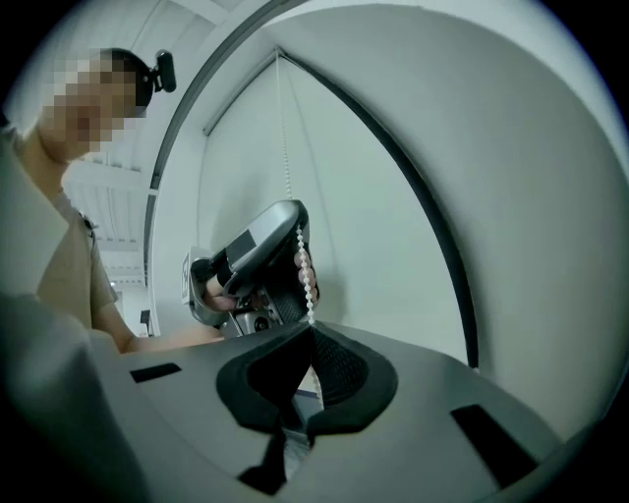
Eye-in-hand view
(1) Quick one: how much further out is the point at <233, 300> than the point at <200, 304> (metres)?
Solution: 0.024 m
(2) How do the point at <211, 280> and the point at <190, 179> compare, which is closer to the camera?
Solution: The point at <211, 280>
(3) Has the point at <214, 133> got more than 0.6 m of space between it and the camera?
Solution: Yes
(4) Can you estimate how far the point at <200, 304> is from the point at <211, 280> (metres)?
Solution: 0.027 m
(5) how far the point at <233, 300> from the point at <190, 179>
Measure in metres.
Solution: 0.874 m
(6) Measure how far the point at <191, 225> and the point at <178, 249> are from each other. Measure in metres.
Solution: 0.138 m
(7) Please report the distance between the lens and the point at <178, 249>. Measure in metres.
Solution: 0.505 m
